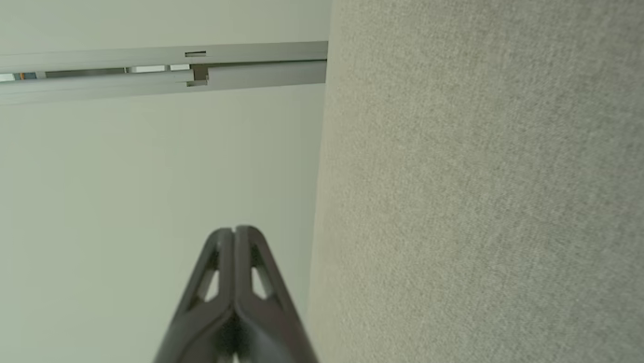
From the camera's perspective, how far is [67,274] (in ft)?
2.867

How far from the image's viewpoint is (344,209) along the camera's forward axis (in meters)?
0.396

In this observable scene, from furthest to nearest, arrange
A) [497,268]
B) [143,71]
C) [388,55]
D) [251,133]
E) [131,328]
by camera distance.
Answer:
[131,328], [251,133], [143,71], [388,55], [497,268]

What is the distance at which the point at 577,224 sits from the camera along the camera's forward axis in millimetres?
185

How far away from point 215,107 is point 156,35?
0.158 m

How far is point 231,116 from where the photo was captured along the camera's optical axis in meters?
0.820

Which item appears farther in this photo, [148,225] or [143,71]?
[148,225]

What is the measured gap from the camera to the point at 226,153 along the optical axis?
0.852 m

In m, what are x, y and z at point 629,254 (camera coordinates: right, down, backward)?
(0.097, 0.024, -0.168)

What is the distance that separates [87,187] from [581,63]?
0.814m

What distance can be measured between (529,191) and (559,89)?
41mm

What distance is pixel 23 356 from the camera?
3.092 feet

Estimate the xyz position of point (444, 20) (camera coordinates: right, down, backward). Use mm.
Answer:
(59, -80, -251)

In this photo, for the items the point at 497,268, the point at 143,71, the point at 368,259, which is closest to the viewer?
the point at 497,268

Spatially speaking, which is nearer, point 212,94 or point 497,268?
point 497,268

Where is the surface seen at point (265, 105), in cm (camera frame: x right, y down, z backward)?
(-10.1, -13.5, -83.0)

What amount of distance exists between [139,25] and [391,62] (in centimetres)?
54.5

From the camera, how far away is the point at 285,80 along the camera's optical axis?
81.8 centimetres

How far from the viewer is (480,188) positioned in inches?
9.08

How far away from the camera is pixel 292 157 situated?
89.4 cm

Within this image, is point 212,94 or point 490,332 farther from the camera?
point 212,94

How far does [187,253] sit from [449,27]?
79.3cm

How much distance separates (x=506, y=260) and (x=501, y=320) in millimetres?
28
